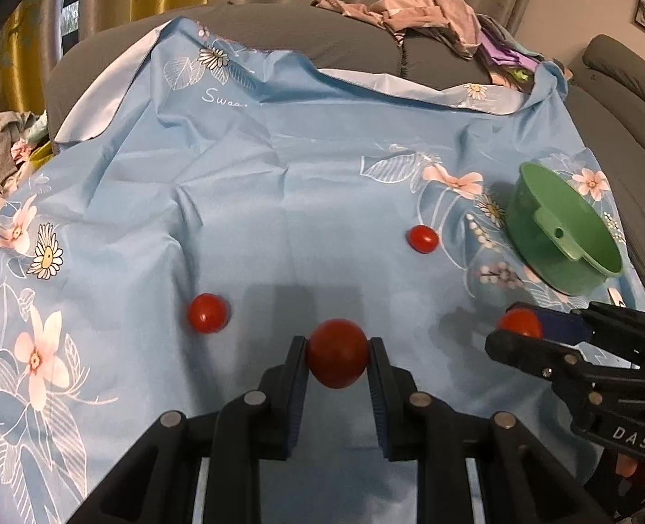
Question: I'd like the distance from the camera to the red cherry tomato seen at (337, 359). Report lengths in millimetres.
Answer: About 100 millimetres.

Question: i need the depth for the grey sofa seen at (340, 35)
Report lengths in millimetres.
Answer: The grey sofa seen at (340, 35) sits about 425 millimetres away.

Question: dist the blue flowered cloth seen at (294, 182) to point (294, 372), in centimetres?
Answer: I get 21.5 centimetres.

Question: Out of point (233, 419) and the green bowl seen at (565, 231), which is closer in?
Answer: It's point (233, 419).

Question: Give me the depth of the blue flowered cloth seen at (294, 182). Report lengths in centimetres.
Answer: It's about 26.9 centimetres away.

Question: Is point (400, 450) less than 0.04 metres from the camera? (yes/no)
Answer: No.

